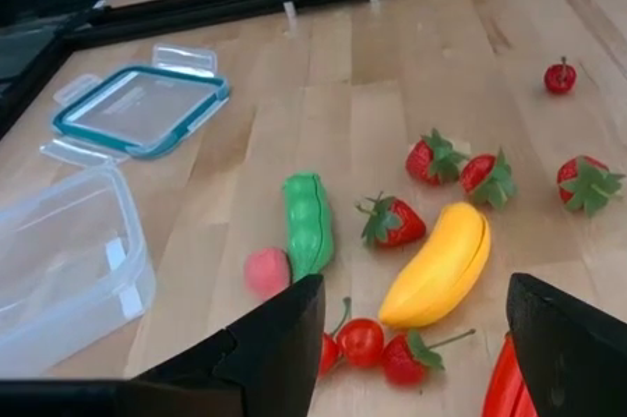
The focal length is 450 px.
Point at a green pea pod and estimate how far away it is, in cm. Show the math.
Pixel: (310, 236)
Opposite edges: (288, 228), (331, 224)
Span in the image = sqrt((331 - 288)^2 + (228 - 224)^2) = 43 px
True span ≈ 2.8 cm
Depth = focal length * true span / span in the image = 450 * 2.8 / 43 = 29.3 cm
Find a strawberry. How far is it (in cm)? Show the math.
Pixel: (589, 186)
Opposite edges: (559, 171), (609, 199)
Span in the image = sqrt((609 - 559)^2 + (199 - 171)^2) = 57 px
True span ≈ 3.4 cm
Depth = focal length * true span / span in the image = 450 * 3.4 / 57 = 26.8 cm
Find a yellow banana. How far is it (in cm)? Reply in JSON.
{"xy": [434, 282], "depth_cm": 24.2}
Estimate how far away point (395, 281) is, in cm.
25.6
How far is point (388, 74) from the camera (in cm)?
43.9
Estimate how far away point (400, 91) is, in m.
0.42
